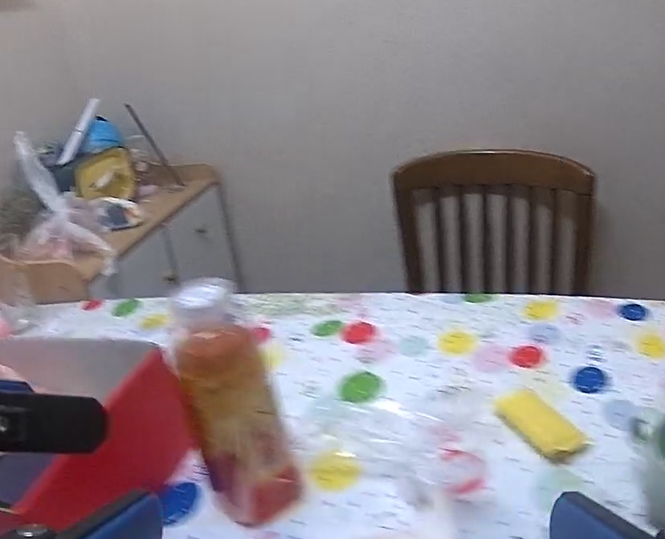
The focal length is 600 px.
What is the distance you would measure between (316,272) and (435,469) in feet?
3.544

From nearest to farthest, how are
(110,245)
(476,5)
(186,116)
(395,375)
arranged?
(395,375)
(110,245)
(476,5)
(186,116)

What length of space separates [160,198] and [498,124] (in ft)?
2.530

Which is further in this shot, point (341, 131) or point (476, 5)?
point (341, 131)

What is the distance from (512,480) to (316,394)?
8.68 inches

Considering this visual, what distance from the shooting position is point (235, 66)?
52.79 inches

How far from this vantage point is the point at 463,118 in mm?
1286

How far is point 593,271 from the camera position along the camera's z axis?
134.9 cm

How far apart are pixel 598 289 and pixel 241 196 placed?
0.907 metres

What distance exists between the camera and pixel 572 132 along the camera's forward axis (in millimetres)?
1239

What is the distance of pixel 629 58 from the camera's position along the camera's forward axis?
44.85 inches

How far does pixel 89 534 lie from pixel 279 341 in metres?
0.602

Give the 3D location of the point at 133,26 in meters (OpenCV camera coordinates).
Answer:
(-0.488, -0.611, 1.341)

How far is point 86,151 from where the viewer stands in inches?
51.77

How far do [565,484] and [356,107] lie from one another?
3.488 ft

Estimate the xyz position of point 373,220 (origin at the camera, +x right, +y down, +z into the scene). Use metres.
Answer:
(0.098, -0.117, 1.431)

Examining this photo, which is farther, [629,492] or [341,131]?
[341,131]

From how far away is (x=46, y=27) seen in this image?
4.226 feet

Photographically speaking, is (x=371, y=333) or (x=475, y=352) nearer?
(x=475, y=352)

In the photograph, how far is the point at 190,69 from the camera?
1364 mm

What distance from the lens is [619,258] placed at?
4.333ft

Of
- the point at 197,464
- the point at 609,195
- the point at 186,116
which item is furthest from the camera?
the point at 186,116

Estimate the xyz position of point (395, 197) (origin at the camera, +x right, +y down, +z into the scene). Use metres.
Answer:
(0.141, -0.164, 1.350)
